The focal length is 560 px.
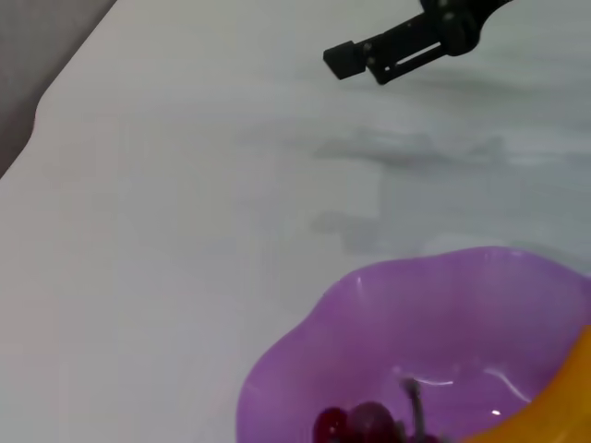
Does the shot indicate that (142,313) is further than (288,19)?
No

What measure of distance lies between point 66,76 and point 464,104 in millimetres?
342

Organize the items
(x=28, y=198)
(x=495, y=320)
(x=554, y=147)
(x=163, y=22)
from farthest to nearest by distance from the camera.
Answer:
1. (x=163, y=22)
2. (x=28, y=198)
3. (x=554, y=147)
4. (x=495, y=320)

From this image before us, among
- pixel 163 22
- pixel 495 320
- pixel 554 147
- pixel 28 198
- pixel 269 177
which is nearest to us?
pixel 495 320

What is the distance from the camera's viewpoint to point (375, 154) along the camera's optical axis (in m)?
0.37

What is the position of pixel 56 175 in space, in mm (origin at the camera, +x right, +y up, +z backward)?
(-180, 37, -439)

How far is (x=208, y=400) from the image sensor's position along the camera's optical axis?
0.31 m

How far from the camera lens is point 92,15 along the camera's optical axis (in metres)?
0.52

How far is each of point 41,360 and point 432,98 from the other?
0.31 m

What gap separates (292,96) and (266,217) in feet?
0.35

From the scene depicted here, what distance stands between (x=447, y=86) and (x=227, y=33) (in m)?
0.20

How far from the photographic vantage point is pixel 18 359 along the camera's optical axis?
35.9cm

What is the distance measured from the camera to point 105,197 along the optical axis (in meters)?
0.41

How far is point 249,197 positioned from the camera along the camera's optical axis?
1.246 ft

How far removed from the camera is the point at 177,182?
1.325 feet

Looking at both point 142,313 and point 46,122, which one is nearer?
point 142,313

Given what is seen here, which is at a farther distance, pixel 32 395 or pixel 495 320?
pixel 32 395

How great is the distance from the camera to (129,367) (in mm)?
336

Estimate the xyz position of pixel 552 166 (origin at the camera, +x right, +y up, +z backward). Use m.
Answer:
(0.155, 0.034, -0.334)

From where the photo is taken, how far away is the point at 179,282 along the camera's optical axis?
1.174ft

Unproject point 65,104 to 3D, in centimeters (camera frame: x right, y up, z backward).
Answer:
(-19.1, 10.2, -48.3)

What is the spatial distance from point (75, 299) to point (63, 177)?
0.11 m

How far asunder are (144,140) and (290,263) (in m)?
0.17
